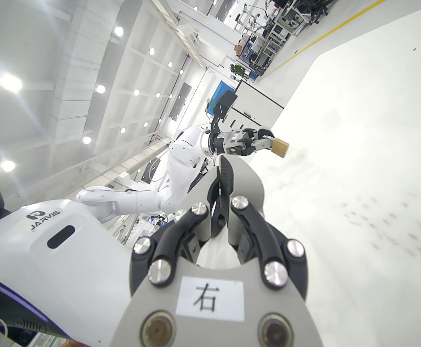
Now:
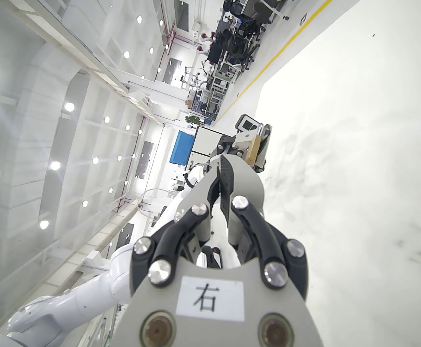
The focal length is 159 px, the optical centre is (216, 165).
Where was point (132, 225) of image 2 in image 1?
[159, 160]
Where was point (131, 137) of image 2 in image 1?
[172, 76]
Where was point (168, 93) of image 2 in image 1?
[219, 32]
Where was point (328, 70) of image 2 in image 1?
[368, 64]
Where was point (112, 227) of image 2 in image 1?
[142, 157]
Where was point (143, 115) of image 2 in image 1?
[187, 53]
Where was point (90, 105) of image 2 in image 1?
[139, 33]
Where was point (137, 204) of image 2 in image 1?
[166, 143]
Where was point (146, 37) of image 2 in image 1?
out of view
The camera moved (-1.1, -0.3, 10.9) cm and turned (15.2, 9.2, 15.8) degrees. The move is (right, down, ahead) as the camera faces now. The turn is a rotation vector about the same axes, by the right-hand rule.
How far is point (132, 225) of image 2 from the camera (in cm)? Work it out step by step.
Same point in image 1: (159, 160)
Lens distortion: small
With the camera's turn undone = (159, 160) rotated by (-15.2, -9.2, -15.8) degrees = (132, 225)
Shift in x = 132 - 132 = 0 px, too small to triangulate
Estimated depth: about 586.2 cm
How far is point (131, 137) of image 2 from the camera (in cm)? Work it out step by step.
Same point in image 1: (172, 76)
Lens distortion: small
With the camera's turn undone = (172, 76) rotated by (-15.2, -9.2, -15.8) degrees = (132, 139)
Shift in y = 139 - 137 = 2 px, too small to triangulate
Estimated depth: about 601.7 cm
